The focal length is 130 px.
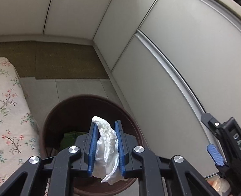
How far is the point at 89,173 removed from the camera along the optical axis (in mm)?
62

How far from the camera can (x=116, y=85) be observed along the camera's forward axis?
814 millimetres

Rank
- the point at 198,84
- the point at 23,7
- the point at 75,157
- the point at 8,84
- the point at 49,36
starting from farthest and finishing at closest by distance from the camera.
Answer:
the point at 49,36, the point at 23,7, the point at 198,84, the point at 8,84, the point at 75,157

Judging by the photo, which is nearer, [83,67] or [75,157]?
[75,157]

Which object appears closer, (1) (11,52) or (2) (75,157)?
(2) (75,157)

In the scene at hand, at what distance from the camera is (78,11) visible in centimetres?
68.3

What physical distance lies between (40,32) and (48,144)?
2.642 ft

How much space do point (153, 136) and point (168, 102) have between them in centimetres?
17.3

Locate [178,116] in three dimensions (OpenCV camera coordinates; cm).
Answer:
(22.2, 7.2, 45.1)

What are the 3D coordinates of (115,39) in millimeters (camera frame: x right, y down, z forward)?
(-23, -349, 721)

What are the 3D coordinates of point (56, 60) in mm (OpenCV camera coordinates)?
(-408, -242, 730)

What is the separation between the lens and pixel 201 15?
0.319 m

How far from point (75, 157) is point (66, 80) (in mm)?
682

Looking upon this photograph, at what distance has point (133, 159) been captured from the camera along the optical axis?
73mm

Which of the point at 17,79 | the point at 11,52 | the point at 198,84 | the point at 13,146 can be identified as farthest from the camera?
the point at 11,52

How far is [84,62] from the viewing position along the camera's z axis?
2.794 ft

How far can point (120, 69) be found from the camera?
0.708 m

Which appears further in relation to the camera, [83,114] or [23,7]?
[23,7]

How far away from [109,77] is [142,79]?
34.9 cm

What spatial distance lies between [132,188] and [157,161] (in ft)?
1.892

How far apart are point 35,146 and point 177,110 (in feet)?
1.519

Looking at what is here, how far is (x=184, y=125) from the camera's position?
0.432 m

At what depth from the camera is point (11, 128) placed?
0.201 meters
